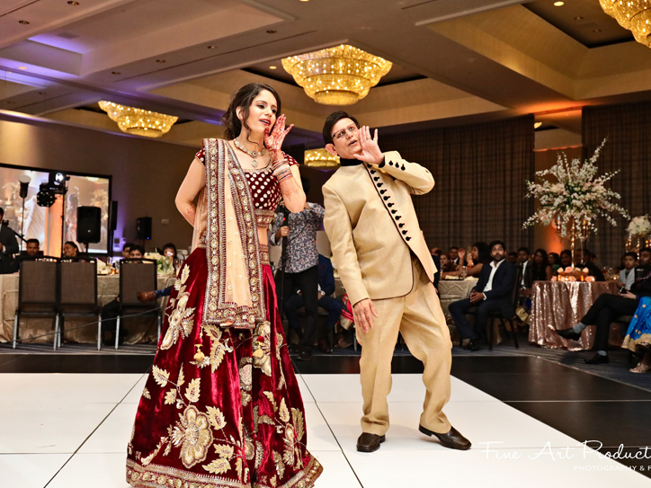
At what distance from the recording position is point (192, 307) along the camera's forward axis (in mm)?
2233

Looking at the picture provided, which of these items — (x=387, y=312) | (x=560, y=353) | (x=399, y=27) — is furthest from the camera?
(x=399, y=27)

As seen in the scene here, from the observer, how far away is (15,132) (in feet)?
36.5

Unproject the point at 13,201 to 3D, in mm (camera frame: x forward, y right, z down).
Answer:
(11294, -5461, -741)

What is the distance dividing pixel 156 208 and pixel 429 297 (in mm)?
11183

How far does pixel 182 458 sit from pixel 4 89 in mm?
9922

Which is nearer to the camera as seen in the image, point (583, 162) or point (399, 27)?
point (399, 27)

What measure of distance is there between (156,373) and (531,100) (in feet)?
32.3

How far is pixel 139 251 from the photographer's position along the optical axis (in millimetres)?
8216

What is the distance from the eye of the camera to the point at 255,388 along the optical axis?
7.42 feet

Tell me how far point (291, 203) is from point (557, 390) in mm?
2985

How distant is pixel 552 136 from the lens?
1378cm

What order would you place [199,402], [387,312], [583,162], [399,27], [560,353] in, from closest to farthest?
[199,402] → [387,312] → [560,353] → [399,27] → [583,162]

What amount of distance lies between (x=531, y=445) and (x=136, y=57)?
7.81 metres

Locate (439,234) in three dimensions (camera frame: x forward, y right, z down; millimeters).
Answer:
(13034, 2288, -199)

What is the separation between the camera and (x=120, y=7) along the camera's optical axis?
7.94 meters

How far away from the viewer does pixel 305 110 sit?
41.6 feet

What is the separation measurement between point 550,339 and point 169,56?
6092 millimetres

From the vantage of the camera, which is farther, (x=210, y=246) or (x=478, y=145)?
(x=478, y=145)

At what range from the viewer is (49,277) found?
6491mm

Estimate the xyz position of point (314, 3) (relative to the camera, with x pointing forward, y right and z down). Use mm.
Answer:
(6995, -122, -2606)

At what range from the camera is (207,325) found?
86.5 inches

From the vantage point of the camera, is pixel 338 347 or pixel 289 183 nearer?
pixel 289 183
